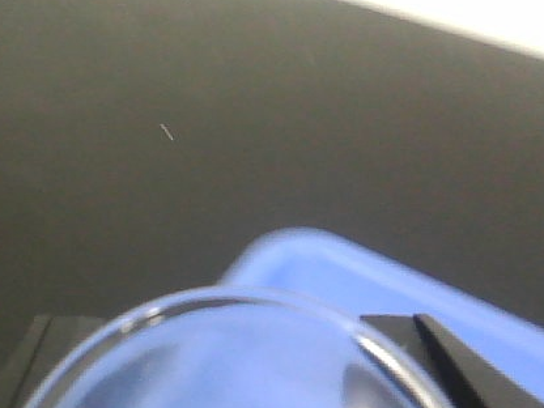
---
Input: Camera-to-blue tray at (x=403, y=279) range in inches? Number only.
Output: 13.6
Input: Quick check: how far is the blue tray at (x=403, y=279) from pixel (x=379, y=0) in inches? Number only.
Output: 15.5
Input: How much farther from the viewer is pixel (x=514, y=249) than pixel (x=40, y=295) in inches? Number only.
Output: 2.3
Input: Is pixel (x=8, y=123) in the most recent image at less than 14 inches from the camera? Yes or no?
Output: No.
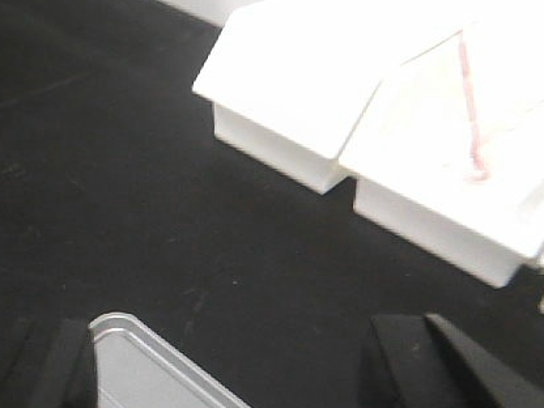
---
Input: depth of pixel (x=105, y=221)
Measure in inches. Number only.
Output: 19.9
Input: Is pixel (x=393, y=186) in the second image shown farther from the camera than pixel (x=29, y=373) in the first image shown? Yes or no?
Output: Yes.
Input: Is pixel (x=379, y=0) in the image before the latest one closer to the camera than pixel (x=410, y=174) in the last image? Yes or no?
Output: No.
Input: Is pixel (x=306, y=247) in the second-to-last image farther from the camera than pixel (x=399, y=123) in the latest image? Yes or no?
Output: No.
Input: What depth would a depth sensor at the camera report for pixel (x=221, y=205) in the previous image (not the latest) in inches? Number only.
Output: 16.6
